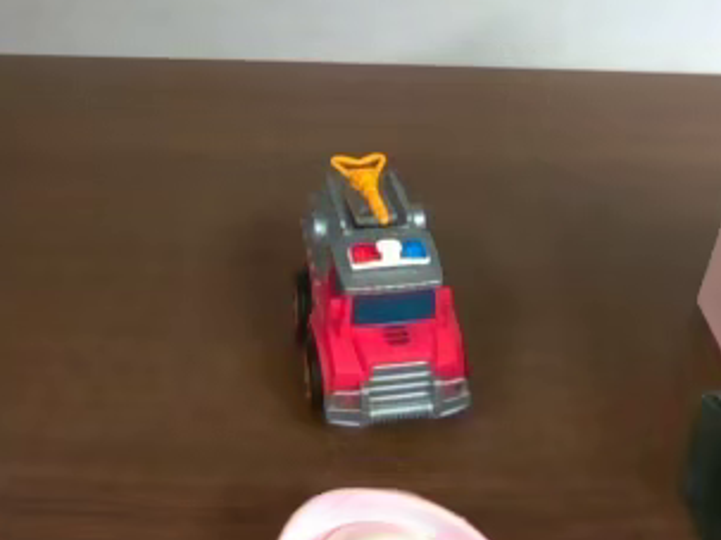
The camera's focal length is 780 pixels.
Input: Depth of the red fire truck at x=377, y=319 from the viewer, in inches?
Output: Roughly 11.7in.
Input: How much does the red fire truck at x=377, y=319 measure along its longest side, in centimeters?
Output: It comes to about 11.2cm.
